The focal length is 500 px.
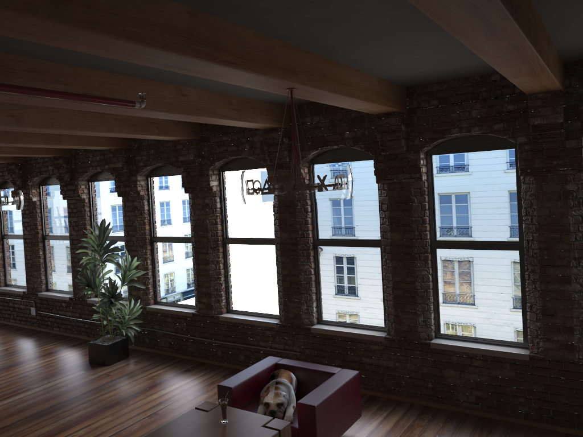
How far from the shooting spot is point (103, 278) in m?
7.72

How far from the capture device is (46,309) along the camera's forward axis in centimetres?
920

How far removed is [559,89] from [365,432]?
11.9ft

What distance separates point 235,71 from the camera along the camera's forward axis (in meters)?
2.98

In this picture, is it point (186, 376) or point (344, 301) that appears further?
point (186, 376)

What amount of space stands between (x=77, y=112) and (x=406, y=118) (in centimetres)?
348

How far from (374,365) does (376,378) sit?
15 centimetres

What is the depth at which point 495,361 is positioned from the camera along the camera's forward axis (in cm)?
499

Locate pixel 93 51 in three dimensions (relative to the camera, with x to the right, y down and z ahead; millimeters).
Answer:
(-945, -685, 2403)

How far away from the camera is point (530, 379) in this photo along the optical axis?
4823 mm

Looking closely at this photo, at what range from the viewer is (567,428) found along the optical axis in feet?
15.3

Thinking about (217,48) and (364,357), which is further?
(364,357)

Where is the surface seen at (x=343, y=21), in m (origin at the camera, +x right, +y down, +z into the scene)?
(0.31, -1.04, 3.00)

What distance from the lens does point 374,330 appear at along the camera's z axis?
19.2 ft

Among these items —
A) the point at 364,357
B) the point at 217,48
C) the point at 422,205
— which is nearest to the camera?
the point at 217,48

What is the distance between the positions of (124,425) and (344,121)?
404cm

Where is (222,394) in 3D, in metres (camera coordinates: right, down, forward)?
(-0.65, 1.86, 4.71)

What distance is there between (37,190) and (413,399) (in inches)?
297

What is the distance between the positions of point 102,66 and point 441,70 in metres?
2.88

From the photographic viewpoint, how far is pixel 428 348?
535 centimetres

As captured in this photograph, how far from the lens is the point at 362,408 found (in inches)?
212

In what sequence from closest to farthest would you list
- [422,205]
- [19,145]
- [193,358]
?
[422,205] → [19,145] → [193,358]

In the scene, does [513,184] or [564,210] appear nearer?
[564,210]
